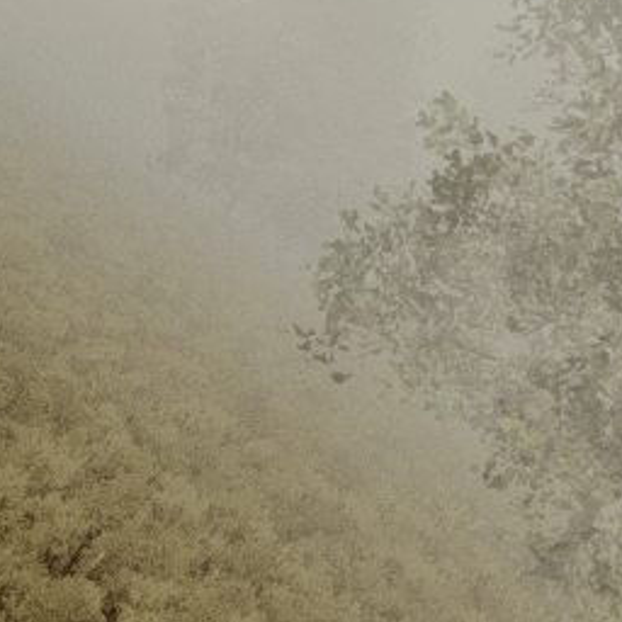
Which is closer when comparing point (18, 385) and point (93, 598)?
point (93, 598)

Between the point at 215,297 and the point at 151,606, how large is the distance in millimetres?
14737

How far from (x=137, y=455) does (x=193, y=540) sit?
1.34m

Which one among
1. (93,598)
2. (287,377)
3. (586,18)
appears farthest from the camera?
(287,377)

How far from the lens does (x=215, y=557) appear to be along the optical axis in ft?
30.4

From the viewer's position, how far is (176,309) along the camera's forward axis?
19123 mm

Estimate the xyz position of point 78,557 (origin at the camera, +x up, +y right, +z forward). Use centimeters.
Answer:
(-243, -225, 807)

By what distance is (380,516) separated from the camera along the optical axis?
41.9ft

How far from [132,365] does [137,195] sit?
2258 centimetres

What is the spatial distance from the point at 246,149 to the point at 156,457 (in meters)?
27.5

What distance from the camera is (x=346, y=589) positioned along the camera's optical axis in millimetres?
9901

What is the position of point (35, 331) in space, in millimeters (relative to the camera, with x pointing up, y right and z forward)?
(-270, -3915, 11645)

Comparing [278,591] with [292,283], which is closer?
[278,591]

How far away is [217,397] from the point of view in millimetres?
14728

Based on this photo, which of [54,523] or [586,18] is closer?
[54,523]

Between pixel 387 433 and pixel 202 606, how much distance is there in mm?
10917

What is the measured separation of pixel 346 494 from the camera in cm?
1336

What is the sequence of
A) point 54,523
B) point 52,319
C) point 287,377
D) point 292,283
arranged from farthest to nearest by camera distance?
point 292,283, point 287,377, point 52,319, point 54,523

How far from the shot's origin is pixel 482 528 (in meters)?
15.8

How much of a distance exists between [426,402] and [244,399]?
3.69 m
